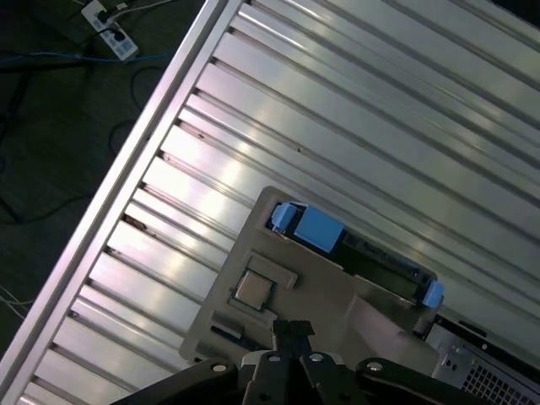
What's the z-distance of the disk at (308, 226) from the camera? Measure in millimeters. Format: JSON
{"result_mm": 210}
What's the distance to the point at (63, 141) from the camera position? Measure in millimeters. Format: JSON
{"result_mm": 1172}
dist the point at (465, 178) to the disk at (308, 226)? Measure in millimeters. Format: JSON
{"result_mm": 261}
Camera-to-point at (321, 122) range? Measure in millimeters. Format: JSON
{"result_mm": 375}
